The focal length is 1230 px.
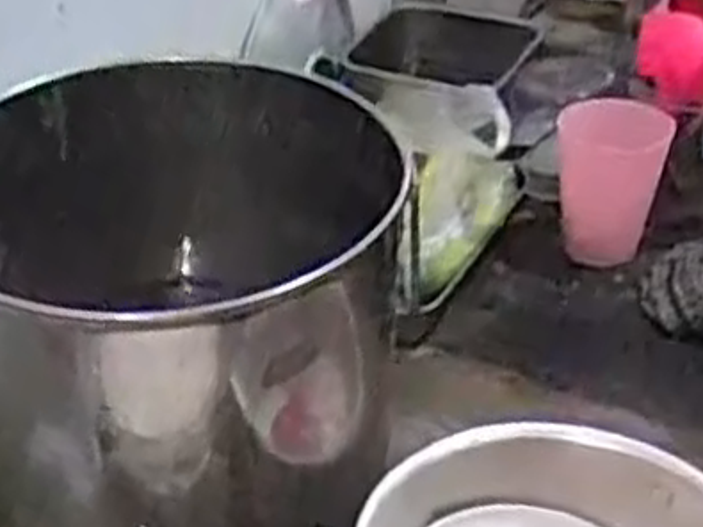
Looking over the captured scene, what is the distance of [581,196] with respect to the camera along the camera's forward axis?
1.049 meters

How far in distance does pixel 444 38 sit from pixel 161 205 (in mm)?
465

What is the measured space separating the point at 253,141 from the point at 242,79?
0.049 m

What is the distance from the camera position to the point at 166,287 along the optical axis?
861 mm

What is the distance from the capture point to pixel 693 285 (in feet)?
3.192

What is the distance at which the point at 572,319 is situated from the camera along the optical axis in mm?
969

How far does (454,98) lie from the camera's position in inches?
41.58

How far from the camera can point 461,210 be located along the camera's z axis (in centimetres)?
97.8

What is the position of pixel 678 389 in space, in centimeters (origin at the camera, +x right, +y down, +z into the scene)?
(23.9, 9.4, 94.7)

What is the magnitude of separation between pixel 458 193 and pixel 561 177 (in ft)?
0.311

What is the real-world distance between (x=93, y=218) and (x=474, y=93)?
36.9 centimetres

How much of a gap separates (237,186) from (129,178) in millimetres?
73

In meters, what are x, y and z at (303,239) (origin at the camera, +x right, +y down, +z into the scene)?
(-0.034, -0.017, 0.863)

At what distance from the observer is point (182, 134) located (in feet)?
2.596

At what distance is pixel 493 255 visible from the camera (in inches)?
40.00

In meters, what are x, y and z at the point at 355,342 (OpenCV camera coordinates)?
(0.002, 0.045, 0.704)

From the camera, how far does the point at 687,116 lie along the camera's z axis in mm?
1063
